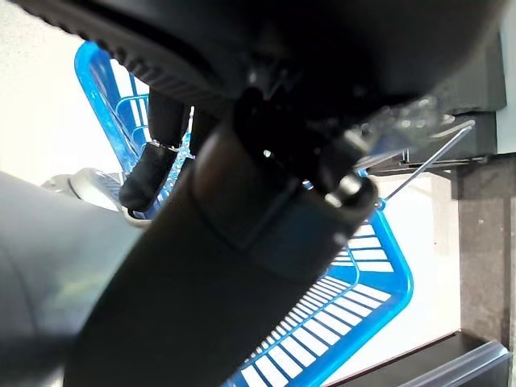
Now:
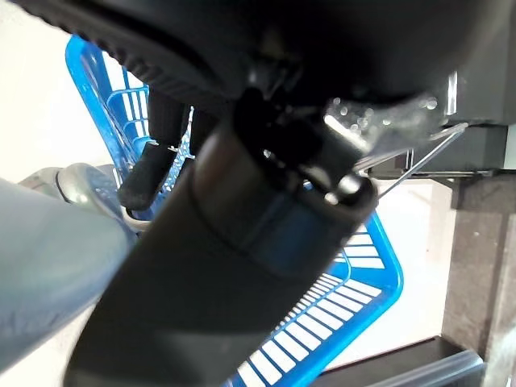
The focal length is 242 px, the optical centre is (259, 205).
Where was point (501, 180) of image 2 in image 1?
[497, 166]
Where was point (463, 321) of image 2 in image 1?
[482, 312]
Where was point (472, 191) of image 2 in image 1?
[471, 180]
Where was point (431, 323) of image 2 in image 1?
[447, 320]
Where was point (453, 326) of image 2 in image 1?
[472, 319]
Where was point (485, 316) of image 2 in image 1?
[503, 304]
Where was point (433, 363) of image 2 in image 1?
[457, 358]
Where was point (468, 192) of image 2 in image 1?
[466, 181]
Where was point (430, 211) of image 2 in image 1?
[432, 204]
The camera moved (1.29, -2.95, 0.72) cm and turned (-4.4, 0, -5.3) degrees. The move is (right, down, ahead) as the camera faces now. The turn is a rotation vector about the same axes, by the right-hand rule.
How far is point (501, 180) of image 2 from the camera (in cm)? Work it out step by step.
Same point in image 1: (497, 166)
Lens distortion: small
Corrected for the turn = (497, 166) rotated by (4.4, 0, 5.3) degrees = (503, 169)
Shift in y = 169 - 180 = -11 px
Pixels from centre = 169 - 205 = -36 px
Depth = (focal length × move down - pixels from centre × move ahead) / shift = (242 × (-2.95) - (-36) × 0.72) / (-11) = (-713.9 - (-25.92)) / (-11) = -687.98 / (-11) = 62.5 cm
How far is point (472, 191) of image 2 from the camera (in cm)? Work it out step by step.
Same point in image 1: (471, 180)
Lens distortion: small
Corrected for the turn = (471, 180) rotated by (4.4, 0, 5.3) degrees = (475, 181)
Shift in y = 181 - 191 = -10 px
Pixels from centre = 181 - 205 = -24 px
Depth = (focal length × move down - pixels from centre × move ahead) / shift = (242 × (-2.95) - (-24) × 0.72) / (-10) = (-713.9 - (-17.28)) / (-10) = -696.62 / (-10) = 69.7 cm
